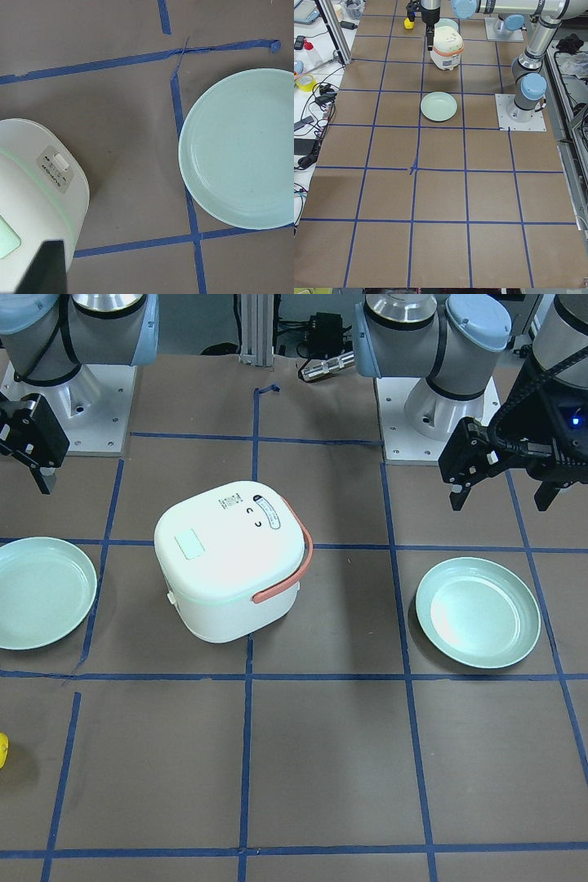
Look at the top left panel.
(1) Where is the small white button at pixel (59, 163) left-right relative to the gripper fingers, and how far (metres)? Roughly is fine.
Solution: Left 0.12 m.
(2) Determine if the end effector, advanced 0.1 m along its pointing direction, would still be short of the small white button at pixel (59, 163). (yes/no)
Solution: Yes.
